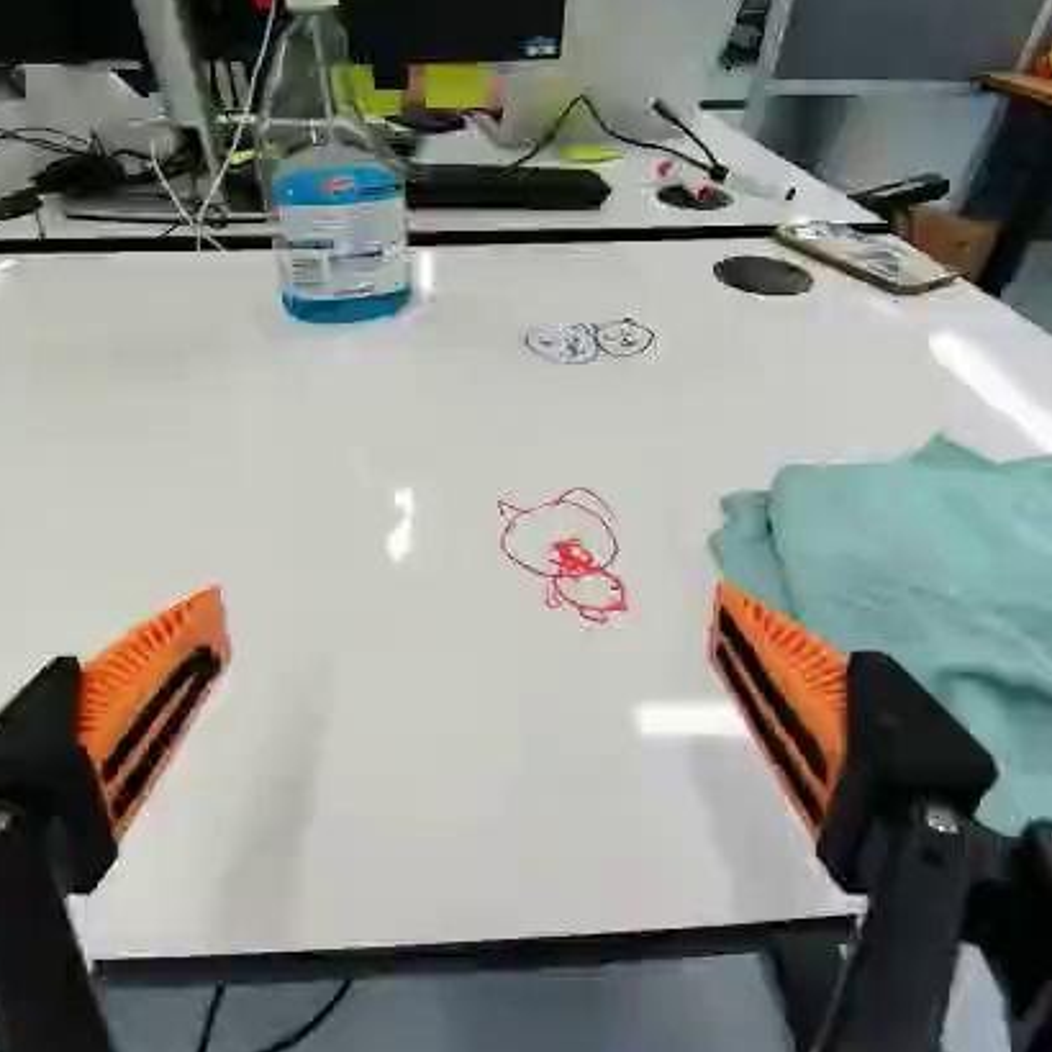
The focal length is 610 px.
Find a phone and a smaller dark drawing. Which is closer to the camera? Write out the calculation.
Phone: pixel (863, 252), depth ≈ 60.4 cm
Smaller dark drawing: pixel (591, 345), depth ≈ 48.6 cm
Comparison: 48.6 < 60.4
Answer: smaller dark drawing
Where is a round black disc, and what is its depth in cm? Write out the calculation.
Location: (763, 278)
Edge pixels: (714, 275), (809, 275)
Size in pixels = 809 - 714 = 95 px
Physical size ≈ 9.1 cm
Depth = focal length · physical size / size in pixels = 610 · 9.1 / 95 = 58.4 cm
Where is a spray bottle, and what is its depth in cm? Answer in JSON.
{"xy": [337, 165], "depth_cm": 44.2}
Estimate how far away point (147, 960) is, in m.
0.183
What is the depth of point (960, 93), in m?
1.934
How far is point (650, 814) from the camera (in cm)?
21.8
